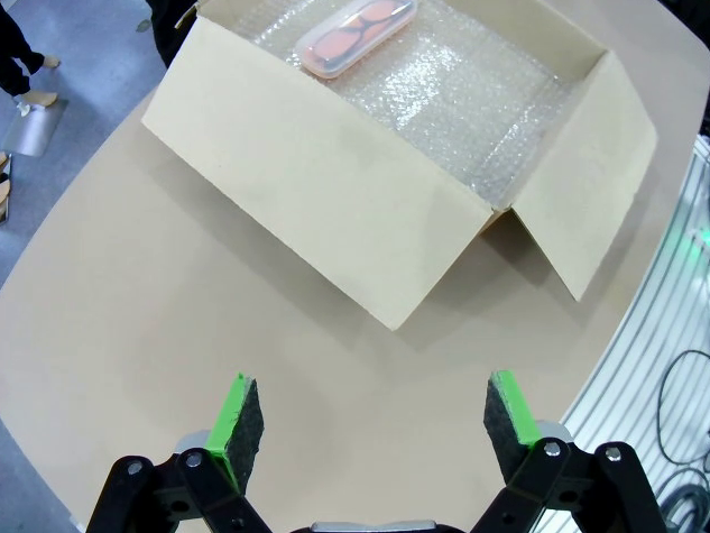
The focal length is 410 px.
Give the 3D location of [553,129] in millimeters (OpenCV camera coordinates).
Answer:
(188, -130, 340)

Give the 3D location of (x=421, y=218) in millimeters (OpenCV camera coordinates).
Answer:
(51, -37, 310)

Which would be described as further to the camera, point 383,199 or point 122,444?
point 122,444

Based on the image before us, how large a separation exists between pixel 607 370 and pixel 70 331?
69.8 centimetres

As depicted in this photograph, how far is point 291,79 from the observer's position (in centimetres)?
32.1

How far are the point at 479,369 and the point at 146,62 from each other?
163.8 centimetres

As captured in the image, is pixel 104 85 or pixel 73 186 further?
pixel 104 85

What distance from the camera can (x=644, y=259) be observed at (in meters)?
0.394

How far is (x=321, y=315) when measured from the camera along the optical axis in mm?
381

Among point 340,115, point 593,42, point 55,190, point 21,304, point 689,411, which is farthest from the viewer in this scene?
point 55,190

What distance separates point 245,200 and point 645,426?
641 mm

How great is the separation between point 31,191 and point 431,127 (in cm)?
160.0

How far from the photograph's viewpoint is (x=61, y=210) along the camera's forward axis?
0.403 m

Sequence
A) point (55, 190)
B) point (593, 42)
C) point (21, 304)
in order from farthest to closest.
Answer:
point (55, 190) → point (21, 304) → point (593, 42)

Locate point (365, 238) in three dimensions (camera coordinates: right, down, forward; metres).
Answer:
(0.008, -0.022, 0.325)

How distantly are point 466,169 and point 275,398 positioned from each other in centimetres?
29.3

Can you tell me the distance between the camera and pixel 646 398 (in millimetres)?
488

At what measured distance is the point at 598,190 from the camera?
32.3 cm

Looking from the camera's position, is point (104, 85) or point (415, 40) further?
point (104, 85)

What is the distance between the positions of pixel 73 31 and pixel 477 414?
7.321 ft

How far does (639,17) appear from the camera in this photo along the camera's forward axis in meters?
0.475

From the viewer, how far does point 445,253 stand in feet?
1.011

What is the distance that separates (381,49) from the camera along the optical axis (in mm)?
423
